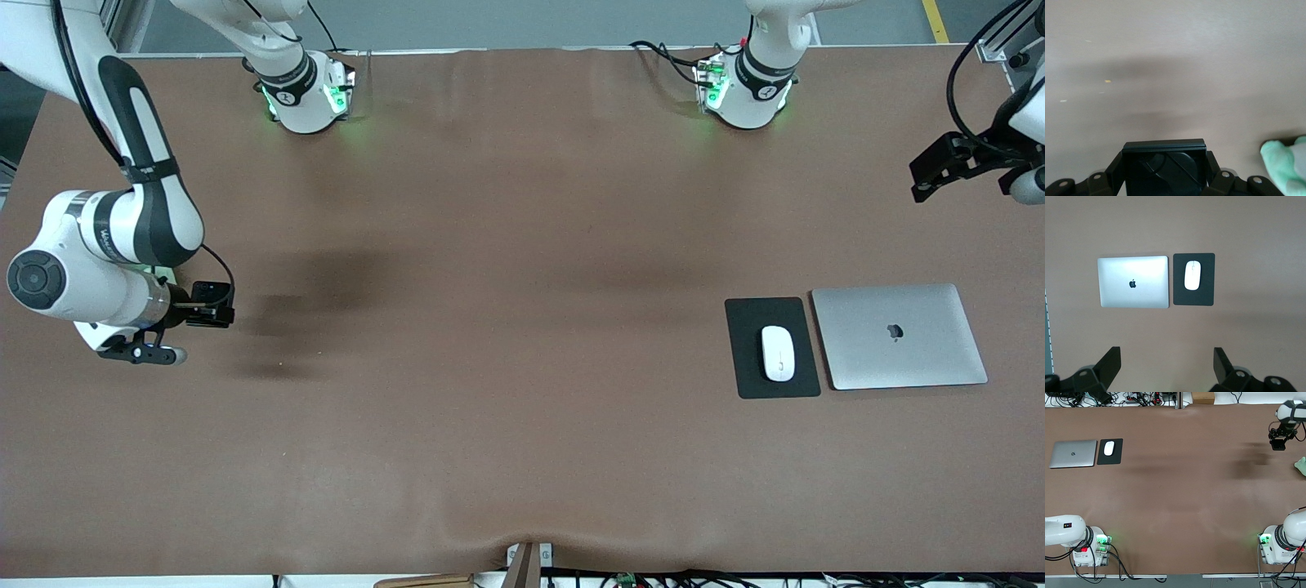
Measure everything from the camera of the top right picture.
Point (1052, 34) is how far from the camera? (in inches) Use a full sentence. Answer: The z-distance from the camera to point (1052, 34) is 8.7 inches.
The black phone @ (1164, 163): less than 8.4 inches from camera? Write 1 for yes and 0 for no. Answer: 1
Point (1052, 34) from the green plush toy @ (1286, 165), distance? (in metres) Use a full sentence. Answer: The Euclidean distance from point (1052, 34) to the green plush toy @ (1286, 165) measures 0.389 metres.
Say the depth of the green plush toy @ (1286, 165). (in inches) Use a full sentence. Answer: In camera coordinates, the green plush toy @ (1286, 165) has a depth of 9.2 inches.
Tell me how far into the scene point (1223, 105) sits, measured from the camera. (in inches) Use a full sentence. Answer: Relative to the camera, point (1223, 105) sits at a depth of 10.4 inches.
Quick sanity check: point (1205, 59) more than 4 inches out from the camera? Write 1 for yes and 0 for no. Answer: 1
